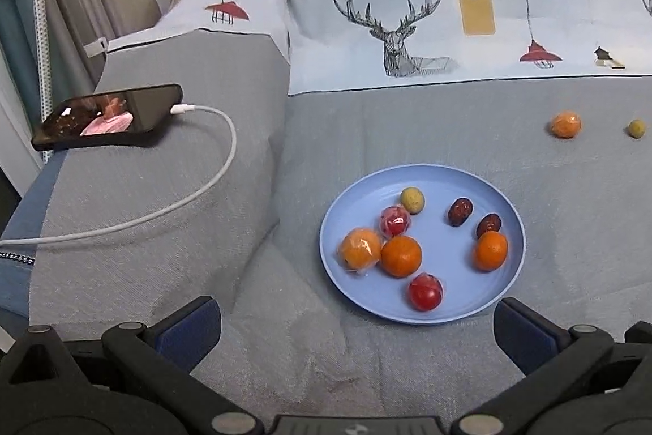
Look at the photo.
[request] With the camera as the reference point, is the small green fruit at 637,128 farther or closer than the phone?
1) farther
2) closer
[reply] 1
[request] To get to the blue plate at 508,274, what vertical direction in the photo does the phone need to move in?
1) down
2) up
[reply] 1
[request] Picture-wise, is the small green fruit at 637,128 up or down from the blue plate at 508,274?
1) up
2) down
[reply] 1
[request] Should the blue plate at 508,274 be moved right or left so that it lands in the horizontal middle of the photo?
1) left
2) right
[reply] 1
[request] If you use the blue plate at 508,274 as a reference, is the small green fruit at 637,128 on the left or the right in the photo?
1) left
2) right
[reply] 2
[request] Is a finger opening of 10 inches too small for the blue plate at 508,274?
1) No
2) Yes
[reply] 1
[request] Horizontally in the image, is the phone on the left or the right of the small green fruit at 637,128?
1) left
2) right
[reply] 1
